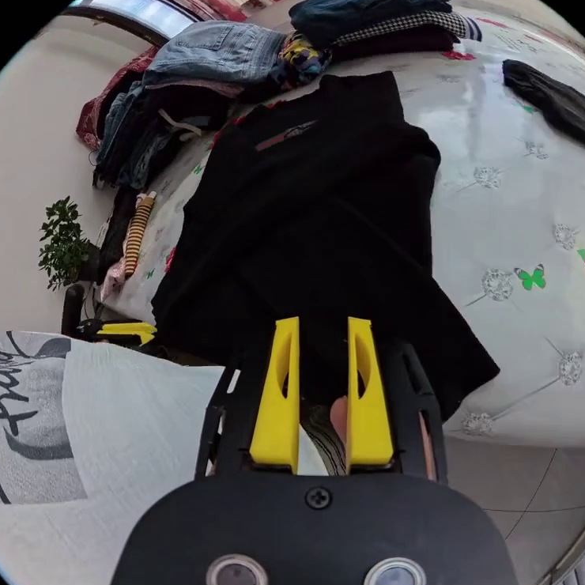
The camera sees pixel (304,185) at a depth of 14 in.
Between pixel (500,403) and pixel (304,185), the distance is 17 in.
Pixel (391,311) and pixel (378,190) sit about 7 in from each other.
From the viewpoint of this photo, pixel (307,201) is 14 in away.
